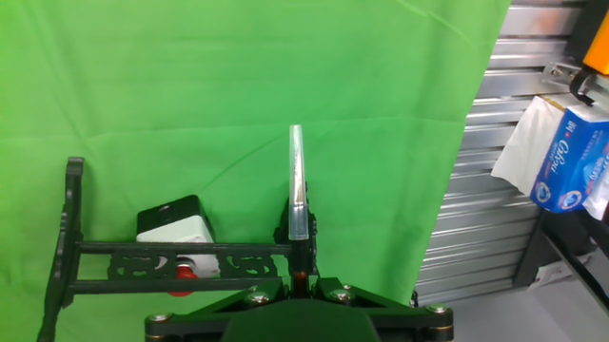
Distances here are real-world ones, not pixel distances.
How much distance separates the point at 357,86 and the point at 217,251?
0.233 meters

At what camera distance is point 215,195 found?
506mm

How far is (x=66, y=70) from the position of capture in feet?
1.240

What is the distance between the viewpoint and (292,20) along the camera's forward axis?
0.409 metres

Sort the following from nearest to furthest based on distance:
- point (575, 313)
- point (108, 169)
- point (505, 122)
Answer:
point (108, 169) → point (505, 122) → point (575, 313)

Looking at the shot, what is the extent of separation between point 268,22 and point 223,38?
0.149ft

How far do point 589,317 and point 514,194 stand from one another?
1.995 ft

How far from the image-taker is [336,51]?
442 mm

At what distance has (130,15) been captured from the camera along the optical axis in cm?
36.7

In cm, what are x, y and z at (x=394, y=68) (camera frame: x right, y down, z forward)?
(9.6, -10.8, 47.4)

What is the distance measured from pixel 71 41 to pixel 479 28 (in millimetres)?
401

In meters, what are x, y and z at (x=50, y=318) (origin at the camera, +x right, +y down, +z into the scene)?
(-0.200, 0.118, 0.335)

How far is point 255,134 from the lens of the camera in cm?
47.3

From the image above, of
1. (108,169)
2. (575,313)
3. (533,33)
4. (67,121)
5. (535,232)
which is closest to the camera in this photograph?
(67,121)

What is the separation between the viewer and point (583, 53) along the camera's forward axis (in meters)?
0.513

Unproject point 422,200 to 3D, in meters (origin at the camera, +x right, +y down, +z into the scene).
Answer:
(0.160, 0.047, 0.595)

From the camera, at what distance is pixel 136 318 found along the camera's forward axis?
59.7 centimetres

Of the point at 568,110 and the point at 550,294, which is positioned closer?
the point at 568,110

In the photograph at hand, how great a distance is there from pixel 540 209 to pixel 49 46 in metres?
0.725

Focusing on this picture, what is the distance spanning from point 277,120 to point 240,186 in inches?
3.81

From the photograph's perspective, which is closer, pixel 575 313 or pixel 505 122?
pixel 505 122

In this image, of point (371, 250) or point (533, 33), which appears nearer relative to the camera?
point (533, 33)

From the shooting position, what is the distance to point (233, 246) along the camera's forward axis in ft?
1.510
